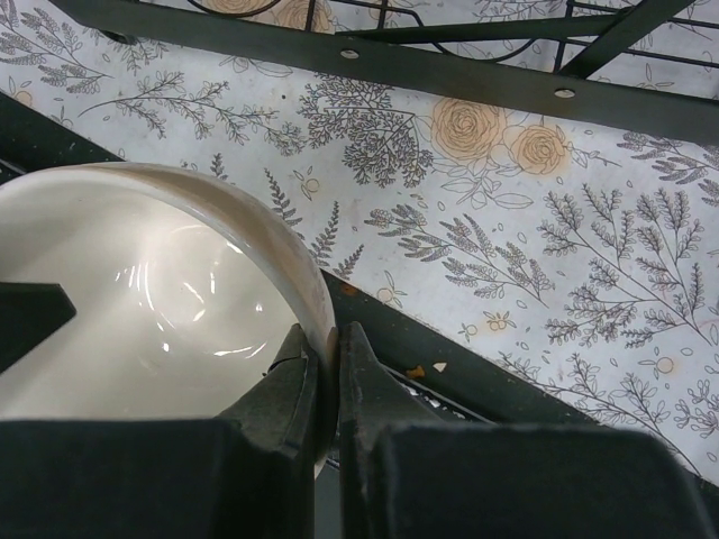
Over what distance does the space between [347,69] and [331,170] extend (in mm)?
56

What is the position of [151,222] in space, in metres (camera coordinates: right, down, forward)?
(-0.068, -0.015, 0.154)

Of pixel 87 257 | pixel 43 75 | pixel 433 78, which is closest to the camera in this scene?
pixel 87 257

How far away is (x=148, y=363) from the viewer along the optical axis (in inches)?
6.78

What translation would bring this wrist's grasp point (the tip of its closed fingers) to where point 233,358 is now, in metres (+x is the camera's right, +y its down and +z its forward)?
(-0.037, 0.013, 0.027)

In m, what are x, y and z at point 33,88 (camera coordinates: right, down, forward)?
(-0.187, -0.104, 0.267)

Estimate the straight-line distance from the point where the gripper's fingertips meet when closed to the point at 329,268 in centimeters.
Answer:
12.6

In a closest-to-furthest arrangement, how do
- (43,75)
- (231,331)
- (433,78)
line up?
(231,331), (433,78), (43,75)

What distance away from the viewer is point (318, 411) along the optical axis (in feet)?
0.320

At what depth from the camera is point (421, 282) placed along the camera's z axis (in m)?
0.273

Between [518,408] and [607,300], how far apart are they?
7.7 cm

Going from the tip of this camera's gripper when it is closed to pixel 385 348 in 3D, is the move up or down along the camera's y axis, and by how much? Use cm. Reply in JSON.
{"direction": "down", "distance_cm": 2.5}

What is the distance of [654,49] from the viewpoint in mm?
267

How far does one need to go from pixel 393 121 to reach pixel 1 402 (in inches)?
8.58

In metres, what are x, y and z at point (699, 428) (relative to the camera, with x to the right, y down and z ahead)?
(0.189, 0.089, 0.278)

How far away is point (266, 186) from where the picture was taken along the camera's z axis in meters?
0.270

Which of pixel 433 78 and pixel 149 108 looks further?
pixel 149 108

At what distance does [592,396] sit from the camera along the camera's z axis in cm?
27.7

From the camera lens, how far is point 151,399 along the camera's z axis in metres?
0.170

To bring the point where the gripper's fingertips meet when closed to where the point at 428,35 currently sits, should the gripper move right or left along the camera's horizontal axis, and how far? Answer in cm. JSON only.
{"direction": "right", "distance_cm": 3.7}

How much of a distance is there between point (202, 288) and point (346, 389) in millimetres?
96

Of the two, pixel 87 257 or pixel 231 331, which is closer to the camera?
pixel 87 257

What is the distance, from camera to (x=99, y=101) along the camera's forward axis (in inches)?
10.52

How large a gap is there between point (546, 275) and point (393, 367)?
0.099m

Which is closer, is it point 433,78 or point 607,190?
point 433,78

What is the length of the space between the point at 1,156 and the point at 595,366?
0.362 meters

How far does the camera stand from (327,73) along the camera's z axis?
0.253 m
